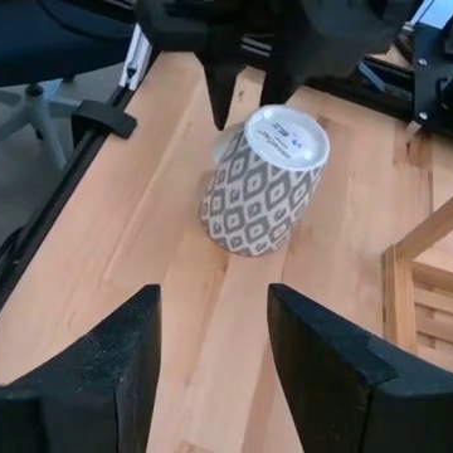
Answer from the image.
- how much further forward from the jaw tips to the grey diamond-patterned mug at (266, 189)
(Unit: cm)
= 18.7
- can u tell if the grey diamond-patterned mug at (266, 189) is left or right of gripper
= right
